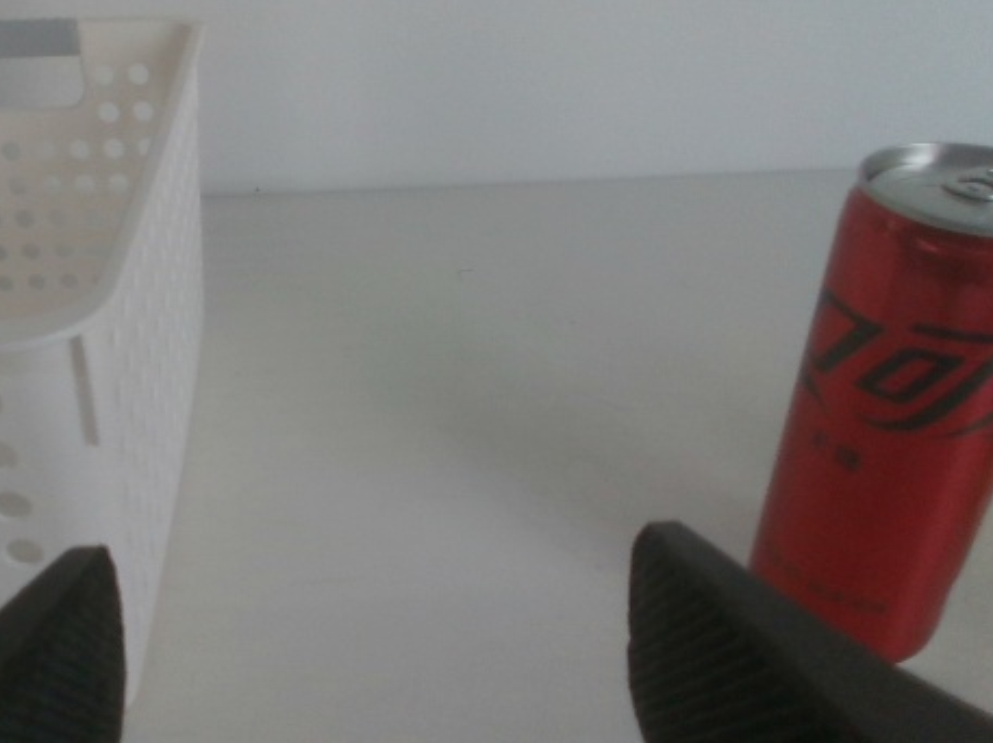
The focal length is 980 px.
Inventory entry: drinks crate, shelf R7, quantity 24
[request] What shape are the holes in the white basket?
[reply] Round
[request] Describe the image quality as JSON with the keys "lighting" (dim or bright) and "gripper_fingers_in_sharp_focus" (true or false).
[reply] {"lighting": "dim", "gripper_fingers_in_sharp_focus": false}
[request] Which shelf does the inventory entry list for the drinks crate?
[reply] R7
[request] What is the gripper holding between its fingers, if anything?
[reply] Nothing
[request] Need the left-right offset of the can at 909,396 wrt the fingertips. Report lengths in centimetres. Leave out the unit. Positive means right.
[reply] +12.6
